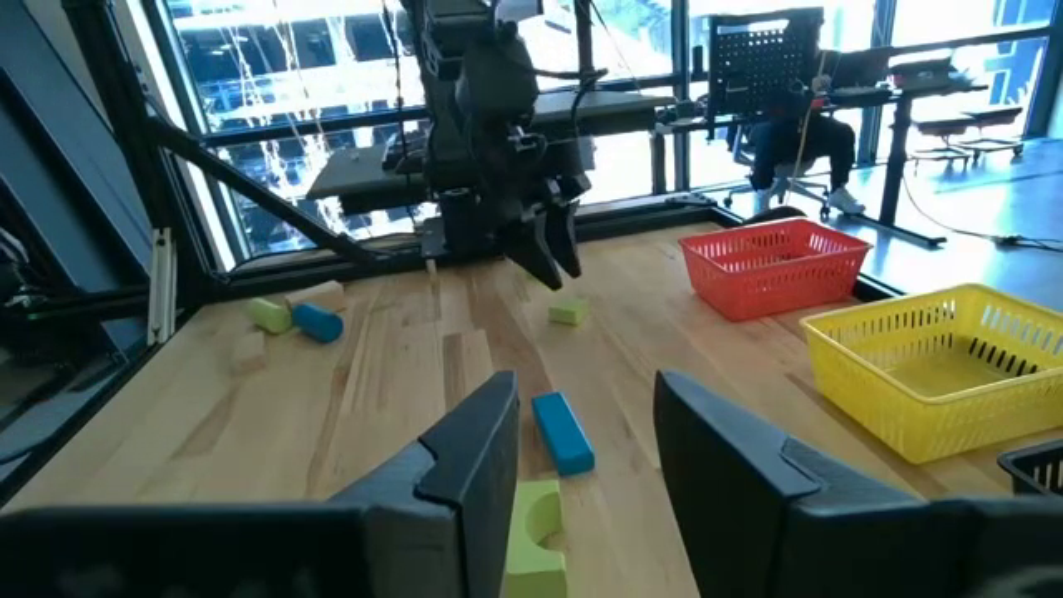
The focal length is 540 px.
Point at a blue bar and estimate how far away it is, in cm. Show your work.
Location: (562, 429)
Edge pixels: (545, 443), (580, 425)
Apparent size = √((580 − 545)² + (443 − 425)²) = 39 px
Actual size ≈ 2.7 cm
Depth = focal length × actual size / apparent size = 540 × 2.7 / 39 = 37.4 cm
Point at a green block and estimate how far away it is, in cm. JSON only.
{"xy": [535, 529], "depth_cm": 29.4}
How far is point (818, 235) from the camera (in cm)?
56.6
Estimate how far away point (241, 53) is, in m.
2.97
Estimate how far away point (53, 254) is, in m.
2.35
